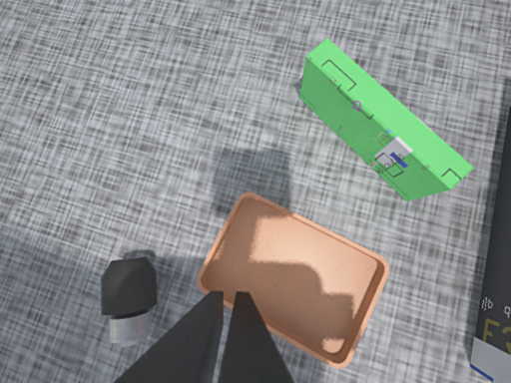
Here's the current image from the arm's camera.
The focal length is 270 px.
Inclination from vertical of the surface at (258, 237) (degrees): 90
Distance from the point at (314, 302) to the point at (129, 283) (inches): 3
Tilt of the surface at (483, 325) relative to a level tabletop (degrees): 90
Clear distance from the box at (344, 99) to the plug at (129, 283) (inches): 4
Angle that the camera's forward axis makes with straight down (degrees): 11
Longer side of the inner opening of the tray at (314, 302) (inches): 3
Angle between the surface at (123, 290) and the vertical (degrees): 73
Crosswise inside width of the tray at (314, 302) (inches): 2
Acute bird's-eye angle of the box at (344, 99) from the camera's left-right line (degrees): 49
